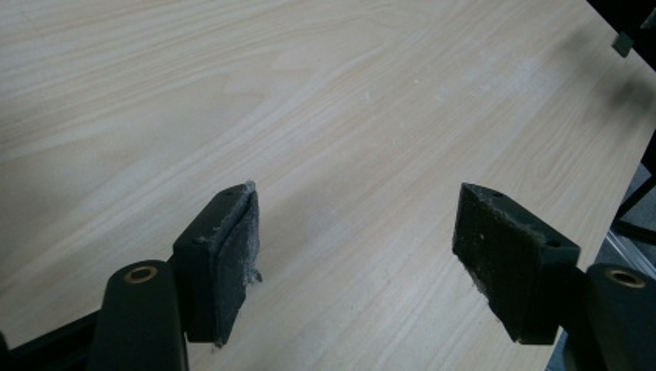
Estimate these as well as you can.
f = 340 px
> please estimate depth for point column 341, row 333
Somewhere near 16.9 centimeters.
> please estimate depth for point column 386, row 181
Somewhere near 21.3 centimeters.
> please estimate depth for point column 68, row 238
Somewhere near 14.3 centimeters.
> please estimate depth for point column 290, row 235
Somewhere near 17.8 centimeters.
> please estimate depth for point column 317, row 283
Somewhere near 17.4 centimeters.
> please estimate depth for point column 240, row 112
Somewhere near 19.4 centimeters.
